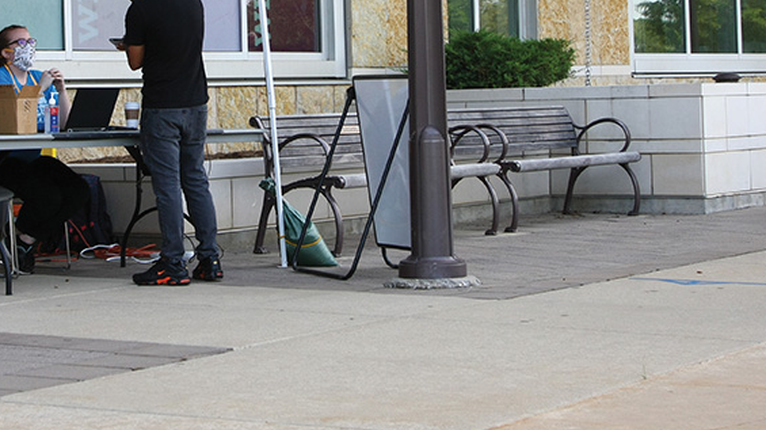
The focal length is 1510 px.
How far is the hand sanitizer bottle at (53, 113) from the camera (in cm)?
963.3
